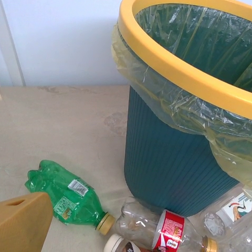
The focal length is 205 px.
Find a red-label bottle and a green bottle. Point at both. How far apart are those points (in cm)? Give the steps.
Red-label bottle: pixel (167, 231), depth ≈ 29.8 cm
Green bottle: pixel (68, 197), depth ≈ 33.0 cm
Difference across the image ≈ 16.3 cm
Depth difference = 33.0 - 29.8 = 3.2 cm
Straight-line distance = √(difference across the image² + depth difference²) = √(16.3² + 3.2²) = 16.6 cm
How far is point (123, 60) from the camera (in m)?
0.183
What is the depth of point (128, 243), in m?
0.304
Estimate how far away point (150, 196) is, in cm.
33.0
